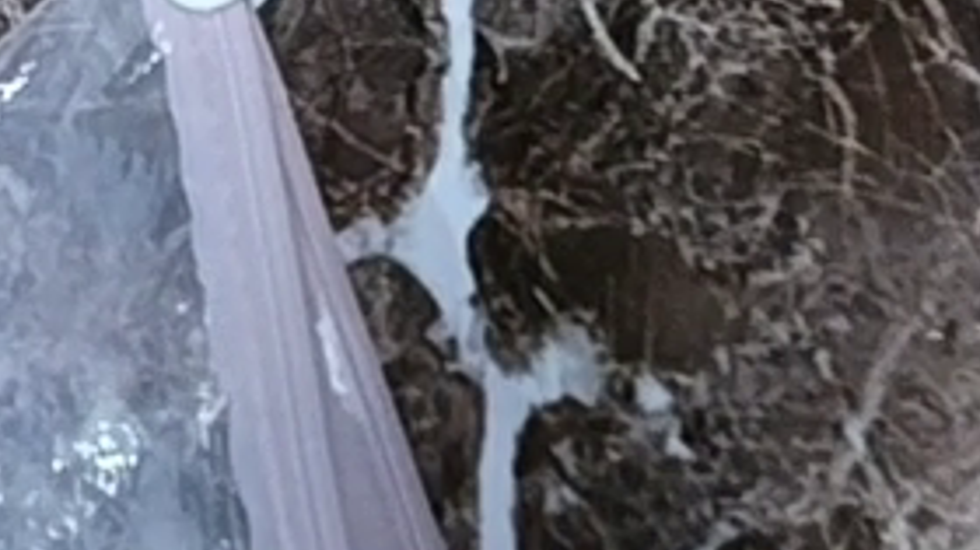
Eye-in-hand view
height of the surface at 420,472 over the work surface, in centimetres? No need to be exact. 0
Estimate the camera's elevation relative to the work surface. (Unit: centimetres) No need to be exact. 15
